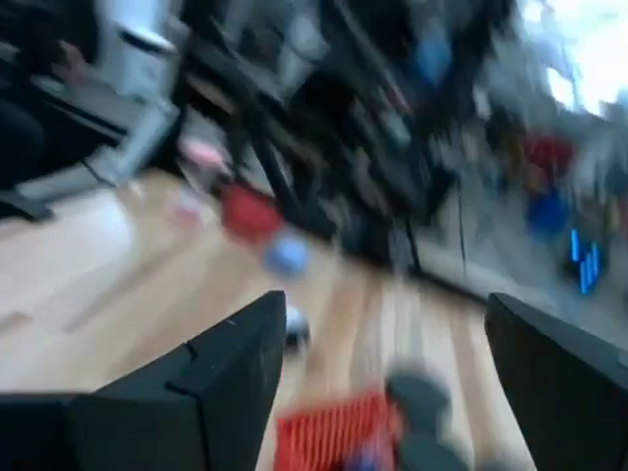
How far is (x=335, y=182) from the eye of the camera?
0.333 meters

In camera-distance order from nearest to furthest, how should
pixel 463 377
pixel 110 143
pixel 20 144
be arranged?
pixel 463 377 < pixel 110 143 < pixel 20 144

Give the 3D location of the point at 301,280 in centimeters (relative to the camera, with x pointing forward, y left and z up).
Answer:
(55.1, 1.5, -5.8)

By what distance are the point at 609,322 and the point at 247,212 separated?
4333 mm

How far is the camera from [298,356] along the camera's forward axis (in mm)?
412

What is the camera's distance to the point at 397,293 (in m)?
0.622

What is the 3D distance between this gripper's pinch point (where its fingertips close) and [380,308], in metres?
0.463

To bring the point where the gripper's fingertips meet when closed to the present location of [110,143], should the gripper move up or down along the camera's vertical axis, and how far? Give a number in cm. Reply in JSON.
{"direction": "up", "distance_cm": 16.6}

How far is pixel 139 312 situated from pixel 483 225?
4.388m

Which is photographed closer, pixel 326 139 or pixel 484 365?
pixel 326 139

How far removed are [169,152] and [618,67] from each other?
361.5 centimetres

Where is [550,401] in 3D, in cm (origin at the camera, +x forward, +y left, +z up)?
(7.5, -4.4, -3.1)

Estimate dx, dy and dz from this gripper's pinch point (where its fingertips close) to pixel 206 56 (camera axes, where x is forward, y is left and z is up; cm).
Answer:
(20.3, 9.6, 14.7)

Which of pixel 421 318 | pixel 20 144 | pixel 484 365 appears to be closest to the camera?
pixel 484 365

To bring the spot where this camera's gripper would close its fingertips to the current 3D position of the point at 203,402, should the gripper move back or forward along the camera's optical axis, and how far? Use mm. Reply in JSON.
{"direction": "back", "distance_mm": 47}

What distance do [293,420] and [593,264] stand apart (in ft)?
15.431

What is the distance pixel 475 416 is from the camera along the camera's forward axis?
428 mm

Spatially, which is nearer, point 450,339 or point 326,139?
point 326,139

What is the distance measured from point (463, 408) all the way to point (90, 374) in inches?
13.62

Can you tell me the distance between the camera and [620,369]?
0.205 feet

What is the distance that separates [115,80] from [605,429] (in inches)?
151.84

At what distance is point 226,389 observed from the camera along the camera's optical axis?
6.9 centimetres

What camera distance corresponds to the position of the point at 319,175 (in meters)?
0.330

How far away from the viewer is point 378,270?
0.671 m

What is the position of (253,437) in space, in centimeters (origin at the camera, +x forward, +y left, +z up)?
(8.3, 1.2, -3.9)

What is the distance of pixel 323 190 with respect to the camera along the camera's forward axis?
0.336 m
